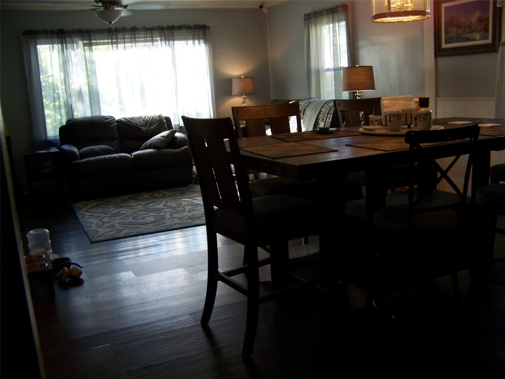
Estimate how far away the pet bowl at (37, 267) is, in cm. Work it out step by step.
Edge pixels: (26, 268), (47, 264)
Physical size ≈ 13.6 cm
Size in pixels = √((47 − 26)² + (268 − 264)²) = 21 px
Focal length ≈ 510 px
Depth = focal length × physical size / size in pixels = 510 × 13.6 / 21 = 330.3 cm
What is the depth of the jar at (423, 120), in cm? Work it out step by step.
Edge pixels: (424, 107), (424, 130)
Physical size ≈ 12.4 cm
Size in pixels = 130 − 107 = 23 px
Depth = focal length × physical size / size in pixels = 510 × 12.4 / 23 = 275.0 cm
